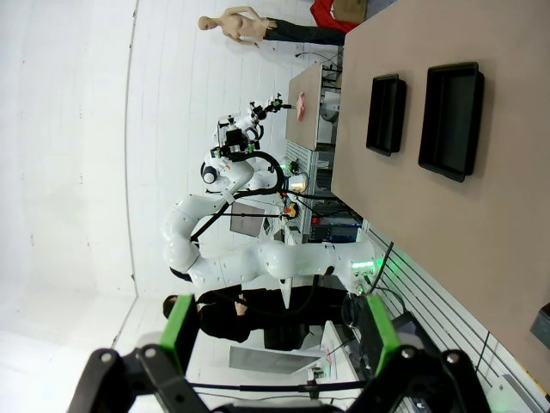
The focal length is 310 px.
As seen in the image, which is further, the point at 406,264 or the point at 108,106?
the point at 108,106

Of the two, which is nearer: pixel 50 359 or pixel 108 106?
pixel 50 359

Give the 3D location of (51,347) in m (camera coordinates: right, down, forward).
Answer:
(-2.009, 1.198, 2.055)

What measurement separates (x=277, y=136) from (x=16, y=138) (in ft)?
10.45

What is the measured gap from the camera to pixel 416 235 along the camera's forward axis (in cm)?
58.4

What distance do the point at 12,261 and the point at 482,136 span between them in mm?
4585

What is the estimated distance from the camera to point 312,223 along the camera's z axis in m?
2.31

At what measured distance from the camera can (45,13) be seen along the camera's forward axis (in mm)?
2351

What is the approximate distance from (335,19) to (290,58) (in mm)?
737

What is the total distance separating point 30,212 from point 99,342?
1.88 meters

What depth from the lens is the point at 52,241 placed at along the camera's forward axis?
3.02 meters

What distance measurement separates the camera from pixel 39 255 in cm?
300.5

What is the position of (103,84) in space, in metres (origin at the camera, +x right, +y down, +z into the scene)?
(-1.860, -1.395, 2.765)

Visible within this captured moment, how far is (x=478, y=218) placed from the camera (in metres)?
0.41

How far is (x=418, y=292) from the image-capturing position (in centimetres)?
76.4

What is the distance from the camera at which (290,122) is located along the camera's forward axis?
273.8 centimetres

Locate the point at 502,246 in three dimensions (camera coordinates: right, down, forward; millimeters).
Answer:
(321, 46, 351)

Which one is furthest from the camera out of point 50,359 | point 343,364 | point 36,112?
point 36,112

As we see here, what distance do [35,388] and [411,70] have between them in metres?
2.85

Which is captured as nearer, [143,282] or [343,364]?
[343,364]

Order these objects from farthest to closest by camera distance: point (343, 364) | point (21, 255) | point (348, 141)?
1. point (21, 255)
2. point (343, 364)
3. point (348, 141)

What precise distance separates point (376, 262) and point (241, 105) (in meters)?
2.65

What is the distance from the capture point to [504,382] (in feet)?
1.30
